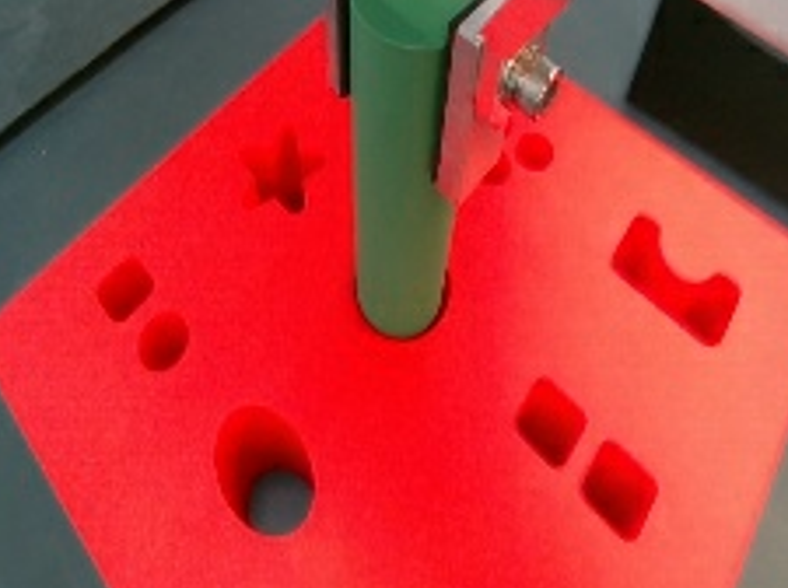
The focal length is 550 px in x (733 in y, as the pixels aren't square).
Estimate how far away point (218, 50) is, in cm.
34.3
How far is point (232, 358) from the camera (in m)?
0.190
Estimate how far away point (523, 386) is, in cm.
18.3
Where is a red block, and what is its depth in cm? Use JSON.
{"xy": [576, 463], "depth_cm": 17.1}
